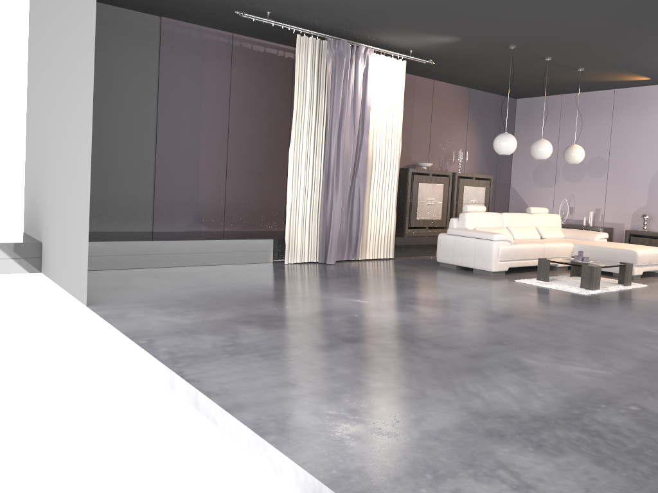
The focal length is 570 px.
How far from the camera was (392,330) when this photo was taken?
13.4 ft

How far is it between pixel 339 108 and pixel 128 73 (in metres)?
2.63

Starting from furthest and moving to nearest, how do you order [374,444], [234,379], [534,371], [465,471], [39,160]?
[39,160] > [534,371] > [234,379] > [374,444] > [465,471]

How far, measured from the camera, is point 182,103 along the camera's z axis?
7352 millimetres

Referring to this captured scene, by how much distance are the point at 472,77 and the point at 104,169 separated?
20.4 ft

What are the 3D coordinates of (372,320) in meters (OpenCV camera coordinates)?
(0.33, 0.78, 4.37)

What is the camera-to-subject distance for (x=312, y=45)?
709 cm

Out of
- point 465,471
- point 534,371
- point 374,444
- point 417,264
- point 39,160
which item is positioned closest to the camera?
point 465,471

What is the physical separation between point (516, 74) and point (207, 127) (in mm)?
5127

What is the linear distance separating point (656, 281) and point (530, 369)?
517 cm

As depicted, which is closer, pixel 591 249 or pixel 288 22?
pixel 288 22

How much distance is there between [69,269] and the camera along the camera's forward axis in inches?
185

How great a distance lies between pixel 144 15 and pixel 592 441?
666 centimetres

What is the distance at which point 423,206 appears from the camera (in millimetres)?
9646

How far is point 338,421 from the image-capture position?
2445 mm

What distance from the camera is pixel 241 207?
8000 mm

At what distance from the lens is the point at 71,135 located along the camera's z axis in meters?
4.69

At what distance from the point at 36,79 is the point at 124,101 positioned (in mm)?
1180

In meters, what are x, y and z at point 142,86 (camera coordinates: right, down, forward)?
(-2.31, -1.63, 7.05)

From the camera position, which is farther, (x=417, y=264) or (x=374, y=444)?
(x=417, y=264)

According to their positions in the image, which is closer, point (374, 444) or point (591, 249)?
point (374, 444)

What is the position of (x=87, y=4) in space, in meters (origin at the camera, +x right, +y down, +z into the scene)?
(-1.85, -1.64, 4.35)

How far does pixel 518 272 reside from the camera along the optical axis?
7.58 metres
